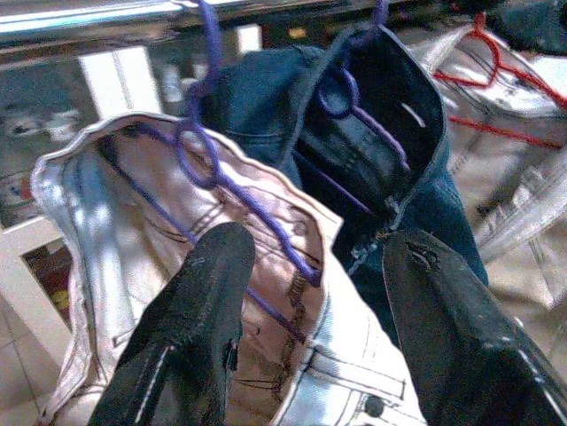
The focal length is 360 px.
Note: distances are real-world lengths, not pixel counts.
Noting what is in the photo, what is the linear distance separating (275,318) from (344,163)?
0.14 m

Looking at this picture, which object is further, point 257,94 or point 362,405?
point 257,94

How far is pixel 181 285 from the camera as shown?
0.07 meters

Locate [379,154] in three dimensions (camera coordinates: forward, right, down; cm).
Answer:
(27.2, 7.0, -4.4)

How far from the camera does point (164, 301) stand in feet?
0.23

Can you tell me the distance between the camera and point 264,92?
0.25 metres

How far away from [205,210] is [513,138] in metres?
0.44

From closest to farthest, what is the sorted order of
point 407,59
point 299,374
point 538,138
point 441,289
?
point 441,289, point 299,374, point 407,59, point 538,138

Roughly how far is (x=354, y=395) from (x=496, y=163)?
0.46 m

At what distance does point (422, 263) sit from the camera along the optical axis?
0.259 ft

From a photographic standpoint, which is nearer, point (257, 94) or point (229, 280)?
point (229, 280)

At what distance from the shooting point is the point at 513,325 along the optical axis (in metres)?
0.06

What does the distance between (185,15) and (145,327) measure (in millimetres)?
135

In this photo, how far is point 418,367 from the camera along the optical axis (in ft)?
0.26

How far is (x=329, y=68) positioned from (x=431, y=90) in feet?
0.23

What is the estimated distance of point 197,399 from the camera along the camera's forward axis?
0.213 ft

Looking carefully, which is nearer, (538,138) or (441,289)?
(441,289)

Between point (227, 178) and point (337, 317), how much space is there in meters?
0.09

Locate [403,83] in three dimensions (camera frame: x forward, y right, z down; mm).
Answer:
(257, 83, -92)

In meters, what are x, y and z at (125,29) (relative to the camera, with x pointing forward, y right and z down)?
(0.143, -0.064, -0.073)

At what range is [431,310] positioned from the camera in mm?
72

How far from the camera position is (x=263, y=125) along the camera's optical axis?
0.25 metres

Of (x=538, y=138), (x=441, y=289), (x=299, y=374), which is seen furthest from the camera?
(x=538, y=138)
